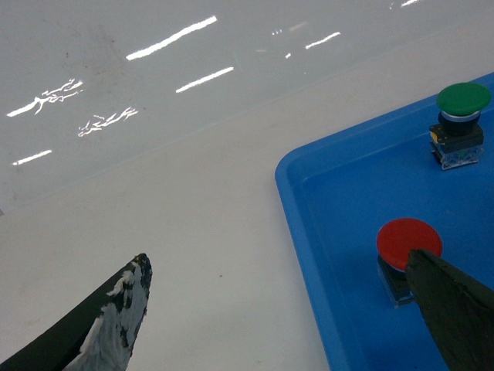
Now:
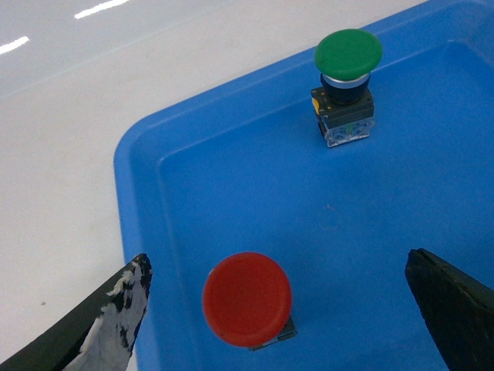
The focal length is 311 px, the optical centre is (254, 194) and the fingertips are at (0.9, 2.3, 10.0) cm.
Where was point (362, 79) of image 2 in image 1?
[475, 115]
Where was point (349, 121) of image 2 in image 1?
[462, 148]
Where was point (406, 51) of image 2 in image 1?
out of view
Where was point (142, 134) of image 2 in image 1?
[293, 160]
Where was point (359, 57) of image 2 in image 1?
[472, 100]
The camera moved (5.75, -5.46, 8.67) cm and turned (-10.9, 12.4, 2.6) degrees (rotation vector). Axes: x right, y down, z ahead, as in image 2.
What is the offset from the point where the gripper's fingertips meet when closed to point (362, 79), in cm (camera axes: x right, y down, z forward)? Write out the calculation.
Same point in image 1: (475, 115)
Lens distortion: small, but the point shifts too little to triangulate reliably
Depth ≈ 18.1 cm
Right of the camera = (x - centre x) × depth / focal length = (362 - 254) × 18.1 / 311 = 6.3 cm
Down from the camera = (y - centre y) × depth / focal length = (79 - 194) × 18.1 / 311 = -6.7 cm
Offset = (right, down, depth) - fingertips = (6.3, -6.7, 18.1) - (0.9, 2.3, 10.0) = (5.4, -9.0, 8.1) cm
Would closing now pinch that exact spot? no
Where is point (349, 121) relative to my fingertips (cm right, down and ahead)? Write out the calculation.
Same point in image 1: (462, 148)
Lens distortion: small
Corrected for the turn = (462, 148) rotated by (10.9, -12.4, -2.6) degrees = (379, 86)
Disparity in y = 86 - 121 = -35 px
Pixels from centre = 86 - 194 = -108 px
Depth = (focal length × move down - pixels from centre × move ahead) / disparity = (311 × (-5.46) - (-108) × 8.67) / (-35) = (-1698.06 - (-936.36)) / (-35) = -761.7 / (-35) = 21.8 cm
Right of the camera = (x - centre x) × depth / focal length = (349 - 254) × 21.8 / 311 = 6.7 cm
Down from the camera = (y - centre y) × depth / focal length = (121 - 194) × 21.8 / 311 = -5.1 cm
Offset = (right, down, depth) - fingertips = (6.7, -5.1, 21.8) - (0.9, 2.3, 10.0) = (5.8, -7.4, 11.8) cm
Would closing now pinch that exact spot? no
